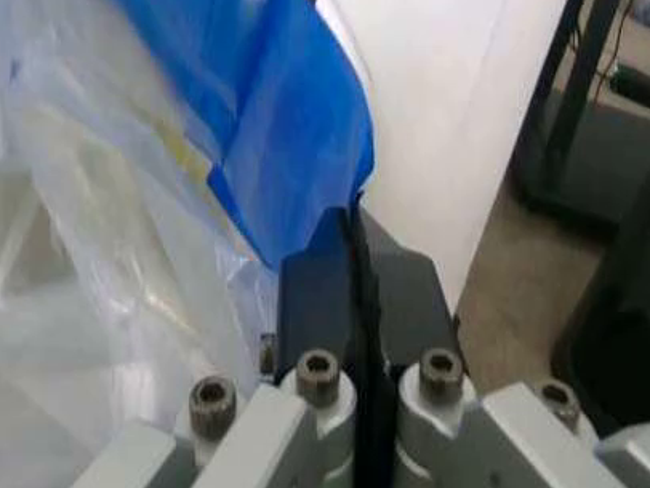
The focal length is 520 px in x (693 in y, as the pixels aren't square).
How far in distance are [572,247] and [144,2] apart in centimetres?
105.9

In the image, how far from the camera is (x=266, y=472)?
0.224ft

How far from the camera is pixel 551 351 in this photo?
85.0 centimetres

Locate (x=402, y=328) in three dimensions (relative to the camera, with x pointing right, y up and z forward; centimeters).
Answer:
(1.5, -1.2, 10.1)

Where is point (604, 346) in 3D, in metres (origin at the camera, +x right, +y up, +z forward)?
(0.381, -0.104, 0.728)

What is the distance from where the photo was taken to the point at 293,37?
0.130m

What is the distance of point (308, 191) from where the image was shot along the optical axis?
0.142 meters

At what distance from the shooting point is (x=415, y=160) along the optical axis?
0.523 m

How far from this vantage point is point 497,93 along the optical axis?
55.9 cm

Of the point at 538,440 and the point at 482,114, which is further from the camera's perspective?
the point at 482,114

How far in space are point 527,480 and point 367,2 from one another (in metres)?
0.355

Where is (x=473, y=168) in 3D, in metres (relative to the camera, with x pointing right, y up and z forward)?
(0.169, 0.065, 0.601)

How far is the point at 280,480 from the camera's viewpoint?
0.234ft

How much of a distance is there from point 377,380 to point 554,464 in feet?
0.113

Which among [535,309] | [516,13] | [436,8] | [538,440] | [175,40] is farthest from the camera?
[535,309]

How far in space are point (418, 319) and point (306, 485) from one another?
0.117ft

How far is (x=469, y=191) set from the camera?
0.623 metres

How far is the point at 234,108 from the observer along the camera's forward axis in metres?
0.141

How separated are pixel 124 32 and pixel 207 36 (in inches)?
0.85

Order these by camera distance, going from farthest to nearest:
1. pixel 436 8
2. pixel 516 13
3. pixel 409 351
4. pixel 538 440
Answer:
pixel 516 13 → pixel 436 8 → pixel 409 351 → pixel 538 440

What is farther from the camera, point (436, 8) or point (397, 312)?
point (436, 8)

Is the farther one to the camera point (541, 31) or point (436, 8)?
point (541, 31)

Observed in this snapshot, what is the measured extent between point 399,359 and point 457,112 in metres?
0.466
